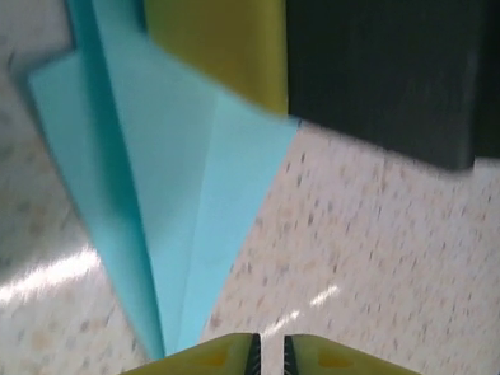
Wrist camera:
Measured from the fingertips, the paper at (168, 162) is 5.5 cm away.
